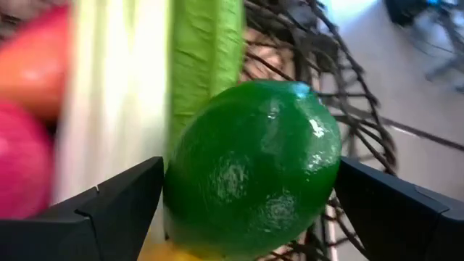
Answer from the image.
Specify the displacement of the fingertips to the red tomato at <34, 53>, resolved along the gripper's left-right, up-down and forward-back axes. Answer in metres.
0.114 meters to the left / 0.051 meters up / 0.034 meters forward
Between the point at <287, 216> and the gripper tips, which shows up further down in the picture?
the point at <287, 216>
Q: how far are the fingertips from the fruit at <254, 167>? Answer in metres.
0.031 meters
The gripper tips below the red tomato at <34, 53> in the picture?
yes
